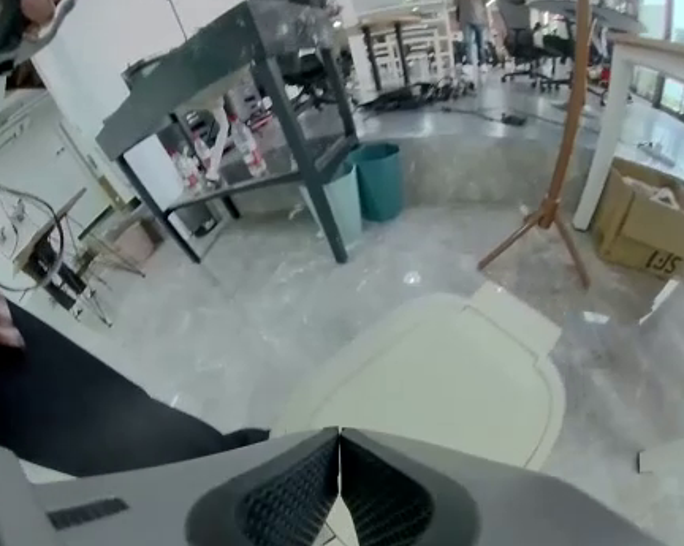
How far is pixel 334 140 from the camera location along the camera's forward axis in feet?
3.22

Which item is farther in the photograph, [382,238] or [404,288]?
[382,238]

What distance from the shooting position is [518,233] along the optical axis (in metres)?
0.69

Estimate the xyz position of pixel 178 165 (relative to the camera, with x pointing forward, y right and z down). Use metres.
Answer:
(0.988, -0.768, -0.539)

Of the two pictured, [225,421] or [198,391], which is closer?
[225,421]

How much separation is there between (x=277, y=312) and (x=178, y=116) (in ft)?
4.21

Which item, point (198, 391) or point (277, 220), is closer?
point (198, 391)

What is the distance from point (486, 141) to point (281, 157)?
34.62 inches

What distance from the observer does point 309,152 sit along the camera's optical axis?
27.33 inches

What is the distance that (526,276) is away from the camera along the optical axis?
720 mm

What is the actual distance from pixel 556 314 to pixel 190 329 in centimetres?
140.0

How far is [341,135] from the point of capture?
1026 mm

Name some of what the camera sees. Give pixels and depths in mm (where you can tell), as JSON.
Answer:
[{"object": "metal table", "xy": [246, 56]}, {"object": "teal bucket", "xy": [377, 181], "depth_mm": 946}]

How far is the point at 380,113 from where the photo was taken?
1466mm

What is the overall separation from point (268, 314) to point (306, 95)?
2.02 m

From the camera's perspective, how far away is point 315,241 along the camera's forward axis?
113.9 centimetres

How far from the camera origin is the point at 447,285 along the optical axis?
775 mm

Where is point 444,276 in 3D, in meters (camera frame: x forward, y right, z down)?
(0.808, 0.359, 0.004)
